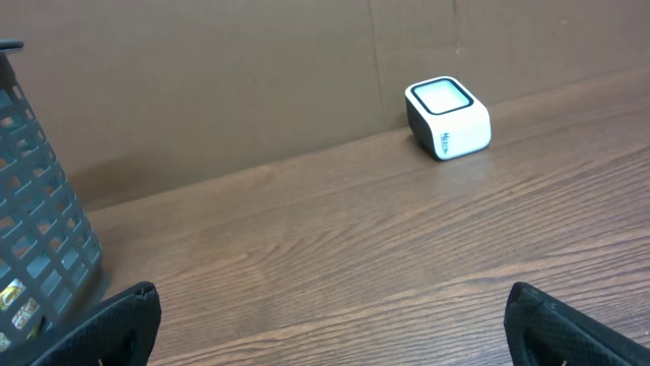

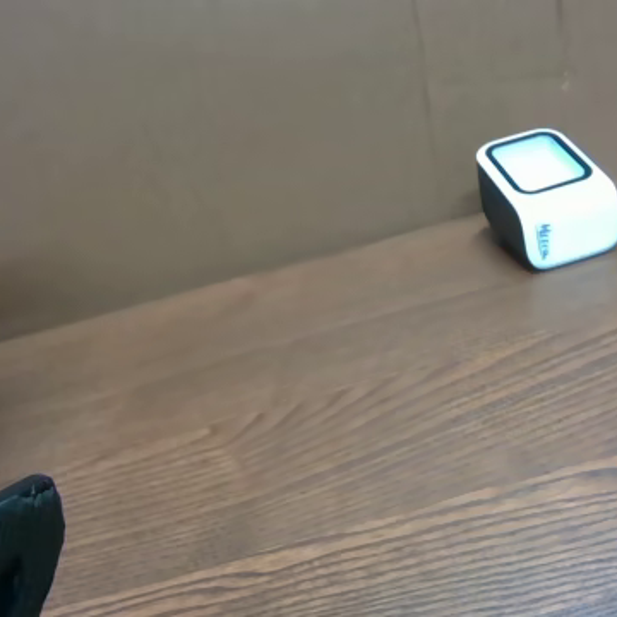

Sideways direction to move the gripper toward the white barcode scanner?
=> Right
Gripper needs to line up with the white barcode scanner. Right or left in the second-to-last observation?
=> Right
